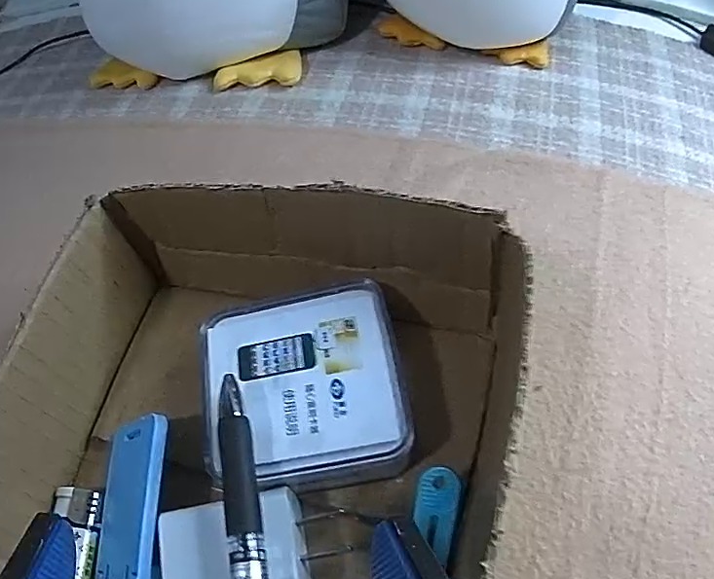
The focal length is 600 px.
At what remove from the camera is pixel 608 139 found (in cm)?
29.6

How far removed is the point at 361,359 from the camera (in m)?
0.204

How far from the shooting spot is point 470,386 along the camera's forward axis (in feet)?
0.722

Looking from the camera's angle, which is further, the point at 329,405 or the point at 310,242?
the point at 310,242

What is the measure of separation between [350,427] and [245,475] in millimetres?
37

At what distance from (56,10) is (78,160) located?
10.34 inches

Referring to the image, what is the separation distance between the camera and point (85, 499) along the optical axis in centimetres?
20.4

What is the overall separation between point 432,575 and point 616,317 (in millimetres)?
179

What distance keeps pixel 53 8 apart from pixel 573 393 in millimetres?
551

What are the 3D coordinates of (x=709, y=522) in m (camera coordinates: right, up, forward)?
(0.138, -0.079, 0.186)

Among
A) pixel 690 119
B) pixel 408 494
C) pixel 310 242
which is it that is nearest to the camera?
pixel 408 494

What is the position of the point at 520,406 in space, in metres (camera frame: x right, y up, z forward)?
(0.044, -0.029, 0.154)

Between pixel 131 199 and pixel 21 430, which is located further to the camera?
pixel 131 199

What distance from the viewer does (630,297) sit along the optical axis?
0.794 ft

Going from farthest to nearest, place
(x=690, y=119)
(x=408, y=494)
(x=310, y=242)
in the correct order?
1. (x=690, y=119)
2. (x=310, y=242)
3. (x=408, y=494)

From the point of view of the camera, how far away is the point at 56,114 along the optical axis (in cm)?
38.1

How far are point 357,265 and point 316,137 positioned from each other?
11.5 centimetres

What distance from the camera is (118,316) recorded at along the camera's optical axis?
0.244 meters

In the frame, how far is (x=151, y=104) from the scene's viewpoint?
0.363 m

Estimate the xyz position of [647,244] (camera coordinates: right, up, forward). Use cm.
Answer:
(13.5, 2.4, 25.5)

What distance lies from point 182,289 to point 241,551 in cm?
13.6

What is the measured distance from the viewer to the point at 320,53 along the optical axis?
1.201ft

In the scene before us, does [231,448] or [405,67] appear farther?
[405,67]
